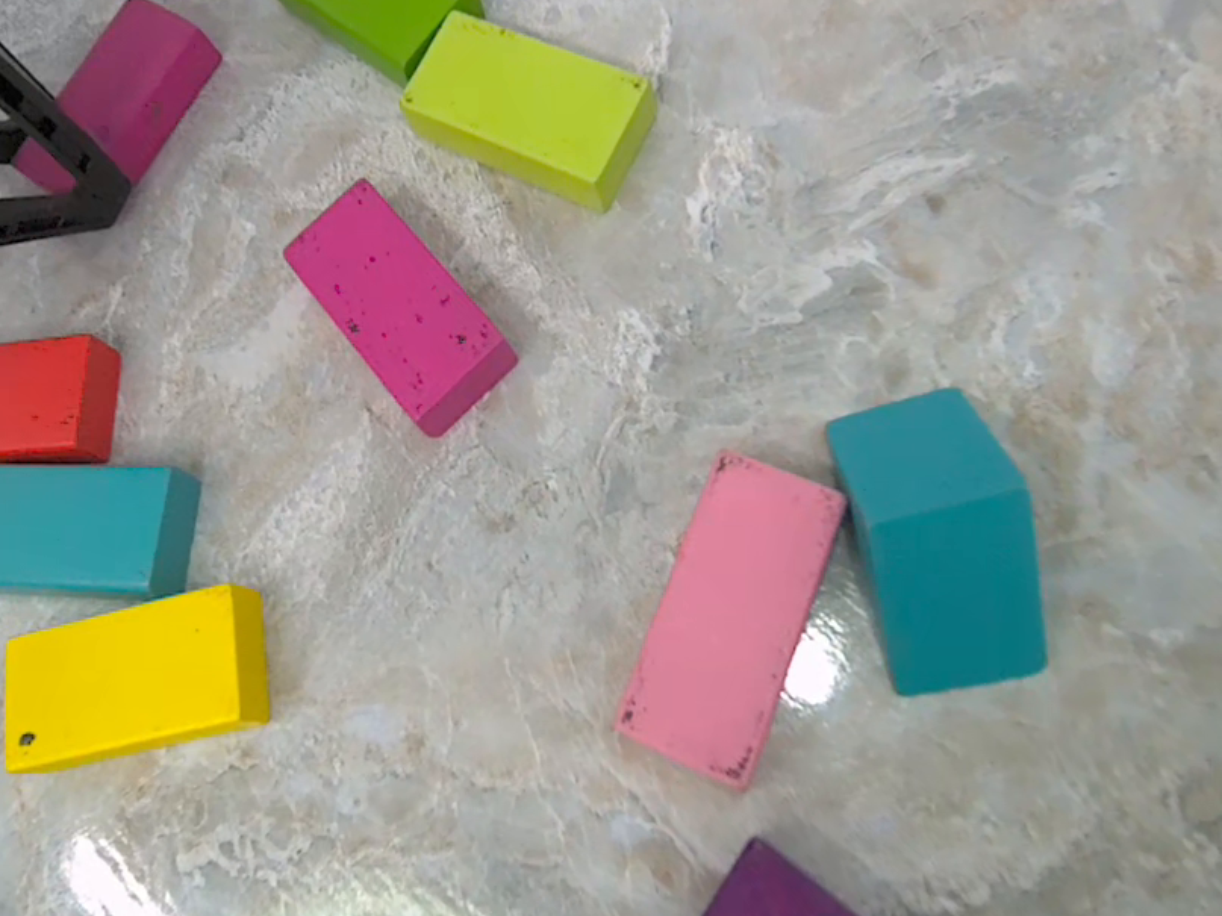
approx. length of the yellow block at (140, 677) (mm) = 63
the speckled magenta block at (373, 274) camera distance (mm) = 253
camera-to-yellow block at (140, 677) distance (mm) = 236
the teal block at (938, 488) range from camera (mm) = 198
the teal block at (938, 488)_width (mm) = 32
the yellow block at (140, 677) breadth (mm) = 31
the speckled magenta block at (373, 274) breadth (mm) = 28
